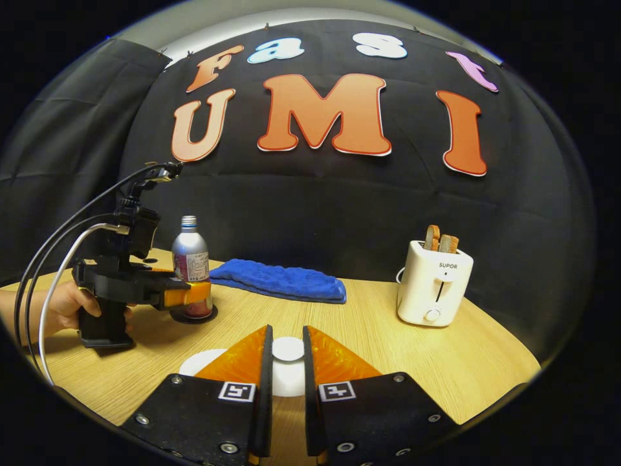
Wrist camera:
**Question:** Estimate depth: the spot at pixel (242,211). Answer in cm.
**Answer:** 59.4 centimetres

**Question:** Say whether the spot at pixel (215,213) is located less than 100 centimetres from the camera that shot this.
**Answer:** yes

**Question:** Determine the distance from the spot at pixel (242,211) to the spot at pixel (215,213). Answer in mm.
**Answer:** 100 millimetres

